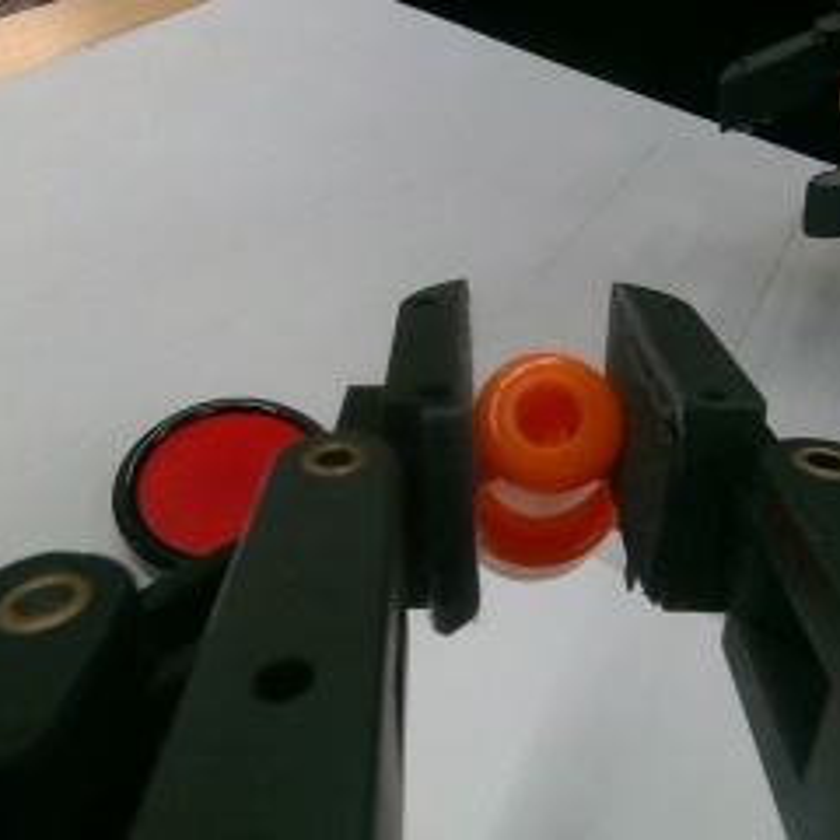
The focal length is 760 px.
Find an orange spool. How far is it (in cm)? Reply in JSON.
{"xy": [544, 418], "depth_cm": 10.5}
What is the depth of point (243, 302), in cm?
30.3
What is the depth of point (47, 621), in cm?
5.8
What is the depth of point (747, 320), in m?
0.35
